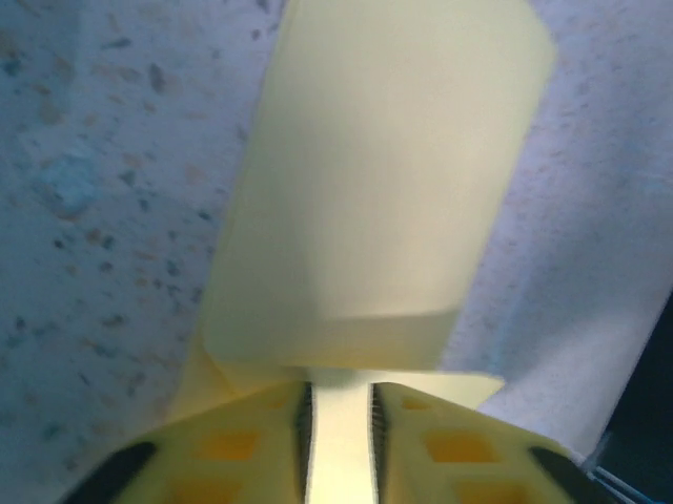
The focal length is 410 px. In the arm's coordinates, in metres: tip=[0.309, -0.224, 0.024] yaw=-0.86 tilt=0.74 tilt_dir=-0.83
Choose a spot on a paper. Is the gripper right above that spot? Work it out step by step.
Paper: pixel (379, 179)
Going straight down, the gripper lands at: (303, 368)
Gap right in the picture ≈ 0.024 m
Gap up in the picture ≈ 0.044 m
Picture right, in the arm's axes = (cos(yaw), sin(yaw)) = (cos(-0.86), sin(-0.86)) = (0.652, -0.758)
Picture up, in the arm's axes = (-sin(yaw), cos(yaw)) = (0.758, 0.652)
Move = gap right · picture right + gap up · picture up = 0.024 · (0.652, -0.758) + 0.044 · (0.758, 0.652) = (0.049, 0.010) m
New position = tip + move = (0.309, -0.224) + (0.049, 0.010) = (0.358, -0.214) m
Distance to move = √(0.049² + 0.010²) = 0.050 m
Lined up (within 0.02 m)? 0.050 ≥ 0.02, so no
